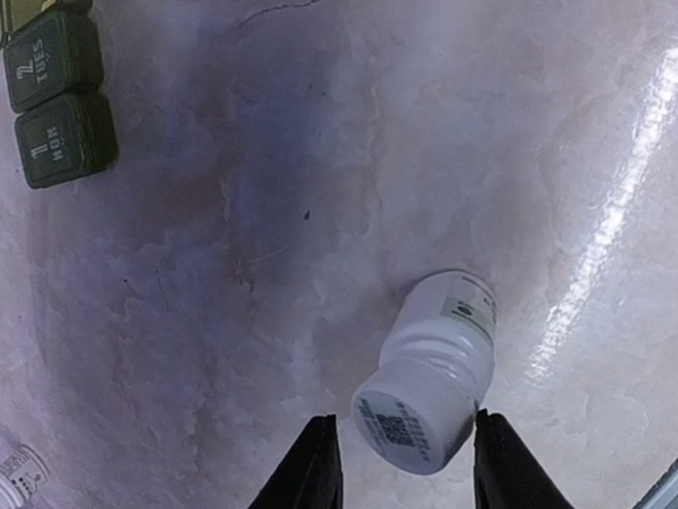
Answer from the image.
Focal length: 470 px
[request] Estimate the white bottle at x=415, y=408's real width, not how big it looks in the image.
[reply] The white bottle at x=415, y=408: about 2.6 cm.
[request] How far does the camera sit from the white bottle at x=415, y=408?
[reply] I'd estimate 8.4 cm.
